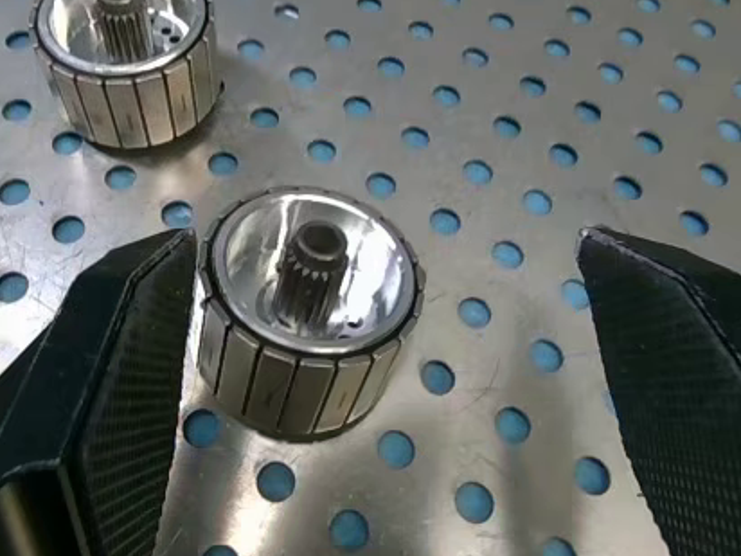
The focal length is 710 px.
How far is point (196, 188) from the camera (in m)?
0.15
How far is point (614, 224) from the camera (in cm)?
15.4
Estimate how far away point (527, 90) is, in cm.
17.5
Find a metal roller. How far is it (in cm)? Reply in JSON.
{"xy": [123, 26], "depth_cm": 13.9}
